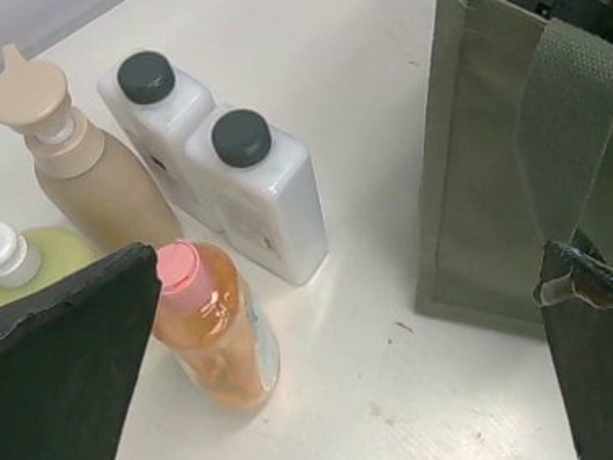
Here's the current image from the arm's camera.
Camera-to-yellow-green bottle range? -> 416 millimeters
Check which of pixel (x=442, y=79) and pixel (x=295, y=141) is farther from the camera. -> pixel (x=295, y=141)
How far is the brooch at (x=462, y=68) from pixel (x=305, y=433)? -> brooch not visible
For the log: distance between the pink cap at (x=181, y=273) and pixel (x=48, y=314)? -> 226 millimeters
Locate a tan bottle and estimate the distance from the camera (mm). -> (x=80, y=170), 433 millimeters
